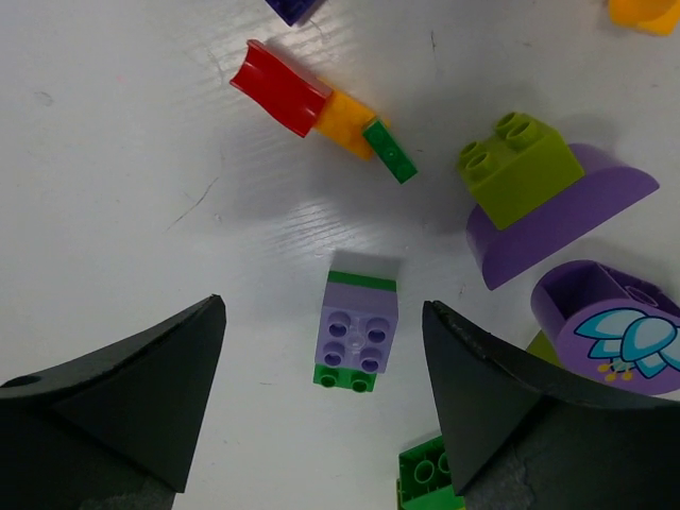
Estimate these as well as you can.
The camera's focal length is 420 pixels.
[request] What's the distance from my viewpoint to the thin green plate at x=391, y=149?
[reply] Approx. 14.5 cm
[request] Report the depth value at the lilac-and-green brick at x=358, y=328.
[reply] Approx. 17.2 cm
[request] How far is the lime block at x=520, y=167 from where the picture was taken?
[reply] Approx. 13.3 cm
